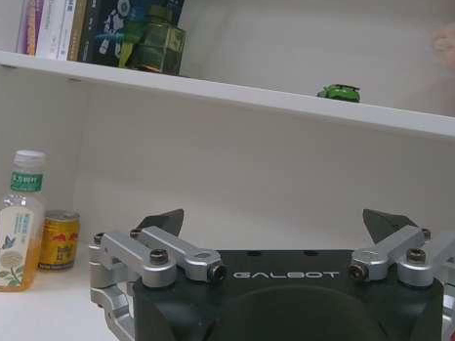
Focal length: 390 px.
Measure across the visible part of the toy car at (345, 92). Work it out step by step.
Real size ≈ 4.7 cm
Edge pixels: (322, 89), (359, 95)
Size in the image = √((359 - 322)² + (95 - 89)²) = 37 px
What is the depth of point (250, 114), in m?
0.69
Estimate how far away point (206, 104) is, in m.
0.71
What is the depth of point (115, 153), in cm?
77.3
